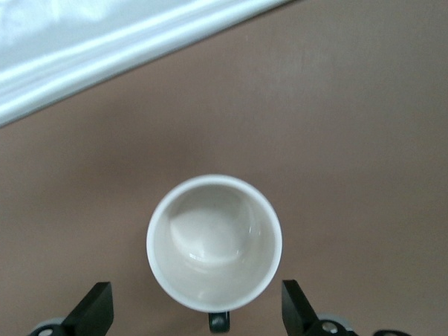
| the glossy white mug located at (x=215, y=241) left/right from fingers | 1.1 centimetres right |
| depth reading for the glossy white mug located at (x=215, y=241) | 28.5 centimetres |
